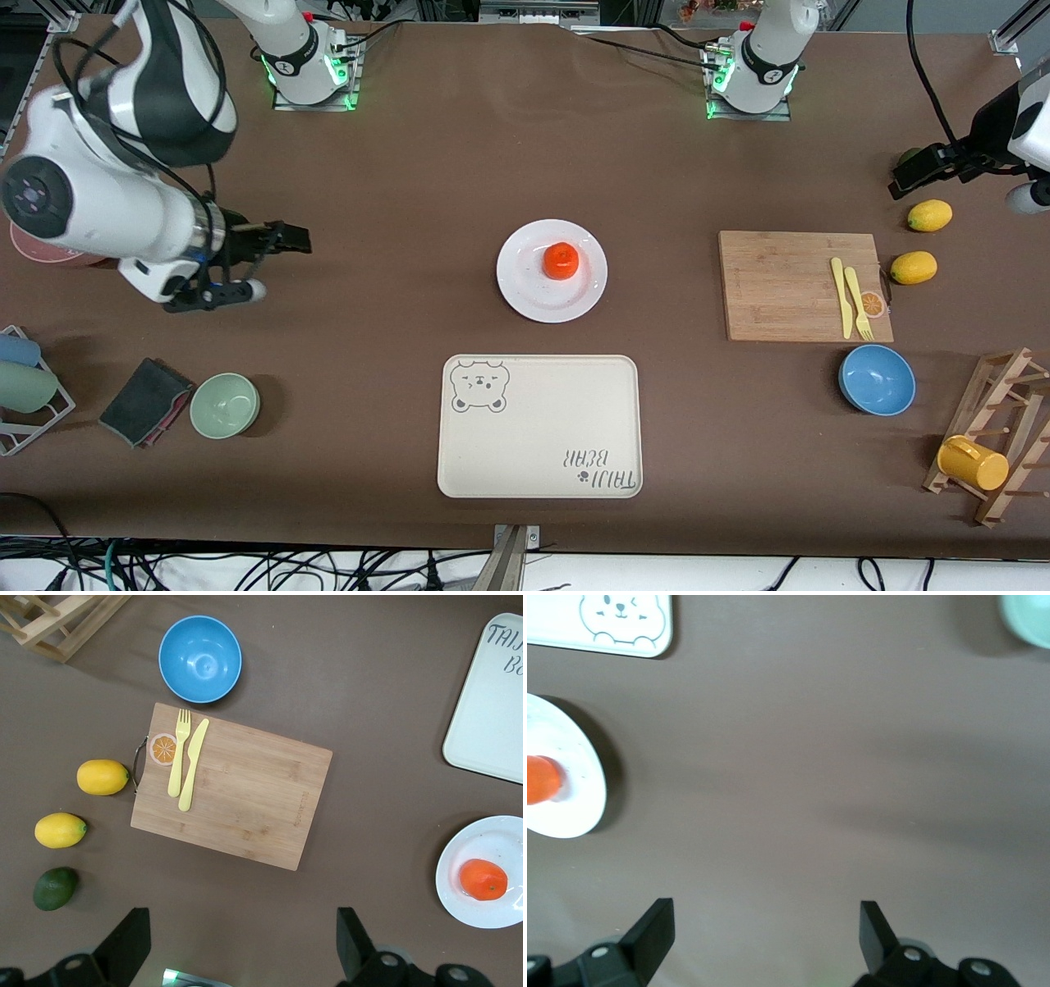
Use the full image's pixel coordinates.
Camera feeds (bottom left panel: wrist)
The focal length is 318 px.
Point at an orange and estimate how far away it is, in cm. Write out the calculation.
Pixel: (484, 879)
Endpoints: (473, 897), (491, 862)
Span in pixels = √((491 - 473)² + (897 - 862)²) = 39 px
Physical span ≈ 7.2 cm
Depth = focal length × physical span / span in pixels = 318 × 7.2 / 39 = 58.7 cm
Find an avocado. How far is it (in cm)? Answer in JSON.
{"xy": [56, 888], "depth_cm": 58.3}
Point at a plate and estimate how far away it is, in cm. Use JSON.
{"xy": [482, 836], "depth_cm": 59.7}
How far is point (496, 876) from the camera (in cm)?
55.4
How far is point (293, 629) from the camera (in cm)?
54.9
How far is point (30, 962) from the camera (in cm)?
66.6
